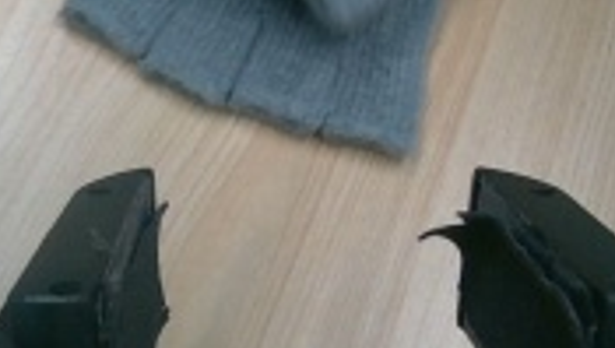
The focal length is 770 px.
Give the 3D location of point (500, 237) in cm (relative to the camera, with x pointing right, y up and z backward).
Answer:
(2.4, -0.8, -9.5)

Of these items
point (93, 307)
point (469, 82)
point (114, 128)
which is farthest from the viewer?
point (469, 82)

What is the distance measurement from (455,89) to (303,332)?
8.2cm

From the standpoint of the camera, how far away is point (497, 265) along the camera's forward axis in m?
0.096

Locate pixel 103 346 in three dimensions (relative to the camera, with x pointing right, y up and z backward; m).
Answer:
(-0.021, -0.018, -0.076)

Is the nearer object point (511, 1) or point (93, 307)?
point (93, 307)

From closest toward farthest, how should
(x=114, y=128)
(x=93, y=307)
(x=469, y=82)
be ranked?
1. (x=93, y=307)
2. (x=114, y=128)
3. (x=469, y=82)

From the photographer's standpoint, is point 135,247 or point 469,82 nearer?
point 135,247

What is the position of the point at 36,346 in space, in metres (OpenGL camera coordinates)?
(-0.028, -0.017, -0.075)

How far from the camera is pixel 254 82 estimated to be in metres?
0.199

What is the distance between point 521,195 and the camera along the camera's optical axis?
0.329 ft

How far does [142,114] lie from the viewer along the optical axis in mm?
192

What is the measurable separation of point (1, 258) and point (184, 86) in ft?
0.205

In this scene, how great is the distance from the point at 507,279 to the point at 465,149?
4.57 inches

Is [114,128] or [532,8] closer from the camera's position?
[114,128]

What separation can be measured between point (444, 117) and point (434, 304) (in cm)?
5.3

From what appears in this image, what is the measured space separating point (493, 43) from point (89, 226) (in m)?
0.161

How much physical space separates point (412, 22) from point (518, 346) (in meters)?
0.144

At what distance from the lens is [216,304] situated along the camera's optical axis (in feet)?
0.570

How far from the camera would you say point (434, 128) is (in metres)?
0.207

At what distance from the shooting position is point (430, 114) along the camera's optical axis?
0.209 meters

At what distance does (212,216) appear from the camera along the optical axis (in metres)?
0.183

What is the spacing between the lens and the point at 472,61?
8.65 inches
